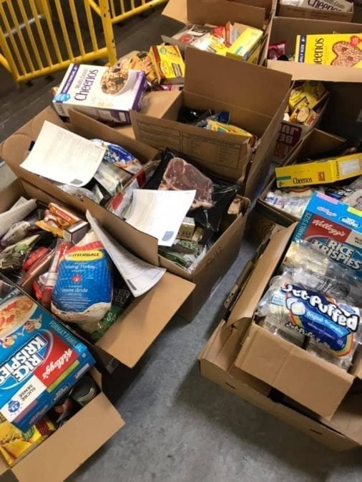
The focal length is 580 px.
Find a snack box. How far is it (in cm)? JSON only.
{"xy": [101, 92], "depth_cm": 192.6}
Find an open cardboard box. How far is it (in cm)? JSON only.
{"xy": [228, 95], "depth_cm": 189.9}
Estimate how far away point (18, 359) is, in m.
1.523
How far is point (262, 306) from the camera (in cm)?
155.3
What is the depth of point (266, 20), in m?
2.190
